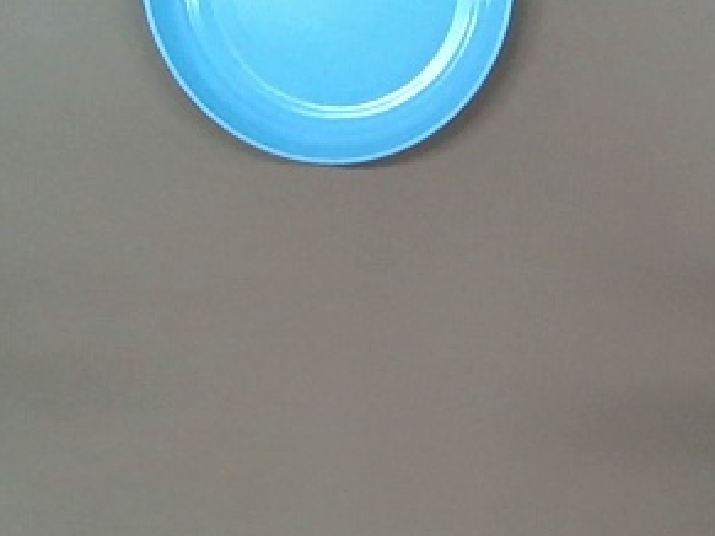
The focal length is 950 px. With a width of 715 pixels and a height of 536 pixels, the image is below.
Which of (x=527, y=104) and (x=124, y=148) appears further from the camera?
(x=124, y=148)

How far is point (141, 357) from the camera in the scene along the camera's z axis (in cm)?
59.9

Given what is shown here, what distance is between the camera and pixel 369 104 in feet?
1.756

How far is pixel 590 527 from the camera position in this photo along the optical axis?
58.7 centimetres

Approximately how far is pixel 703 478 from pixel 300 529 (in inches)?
10.09

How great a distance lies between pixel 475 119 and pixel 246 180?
0.137 m

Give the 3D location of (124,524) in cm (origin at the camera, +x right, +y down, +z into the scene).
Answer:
(-14.7, 16.4, 62.8)

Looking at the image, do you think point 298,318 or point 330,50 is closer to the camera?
point 330,50

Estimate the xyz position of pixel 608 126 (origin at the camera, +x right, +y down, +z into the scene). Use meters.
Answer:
(0.143, -0.080, 0.529)

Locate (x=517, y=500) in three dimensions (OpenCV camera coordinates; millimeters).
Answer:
(101, 146, 589)

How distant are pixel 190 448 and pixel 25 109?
224mm

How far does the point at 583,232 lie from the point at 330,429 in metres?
0.197

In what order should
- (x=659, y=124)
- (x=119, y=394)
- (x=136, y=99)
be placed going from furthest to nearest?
(x=119, y=394) > (x=136, y=99) > (x=659, y=124)

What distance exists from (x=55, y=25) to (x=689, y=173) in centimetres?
36.8

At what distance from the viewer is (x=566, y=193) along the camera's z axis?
54.0 cm

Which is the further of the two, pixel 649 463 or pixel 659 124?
pixel 649 463

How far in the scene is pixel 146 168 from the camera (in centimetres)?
57.0

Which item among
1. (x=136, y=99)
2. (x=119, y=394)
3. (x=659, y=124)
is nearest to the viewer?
(x=659, y=124)

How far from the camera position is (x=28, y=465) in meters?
0.626

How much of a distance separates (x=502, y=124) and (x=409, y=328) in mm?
133

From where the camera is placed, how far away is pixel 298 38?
0.534 meters

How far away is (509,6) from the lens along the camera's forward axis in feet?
1.654

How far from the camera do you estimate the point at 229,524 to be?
619mm
